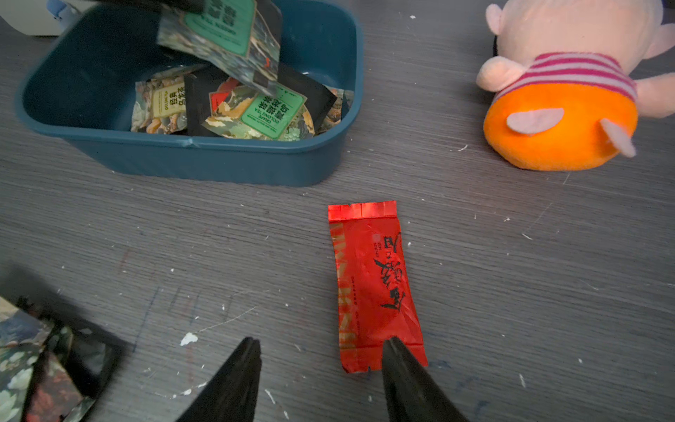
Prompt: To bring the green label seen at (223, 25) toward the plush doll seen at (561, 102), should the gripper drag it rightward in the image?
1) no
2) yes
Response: 2

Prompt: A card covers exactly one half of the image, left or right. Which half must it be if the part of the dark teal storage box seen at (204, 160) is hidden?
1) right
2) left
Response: 2

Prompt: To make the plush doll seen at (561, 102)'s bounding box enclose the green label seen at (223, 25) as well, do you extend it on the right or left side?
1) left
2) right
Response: 1

